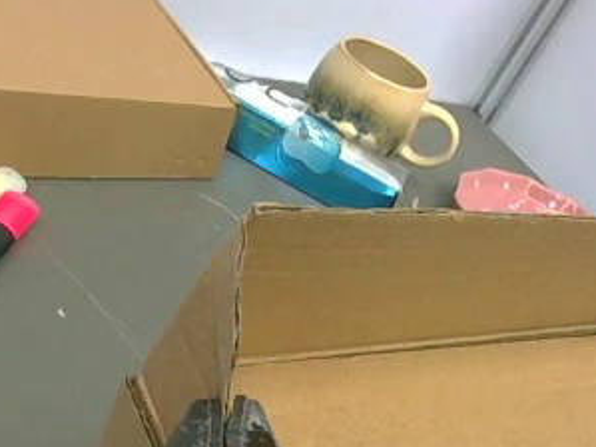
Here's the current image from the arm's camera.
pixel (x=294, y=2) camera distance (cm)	79.0
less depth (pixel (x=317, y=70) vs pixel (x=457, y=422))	pixel (x=457, y=422)
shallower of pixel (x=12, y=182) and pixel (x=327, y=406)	pixel (x=327, y=406)
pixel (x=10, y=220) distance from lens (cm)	44.6
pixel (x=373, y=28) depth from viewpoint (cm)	86.0
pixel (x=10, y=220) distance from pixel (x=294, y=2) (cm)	43.4
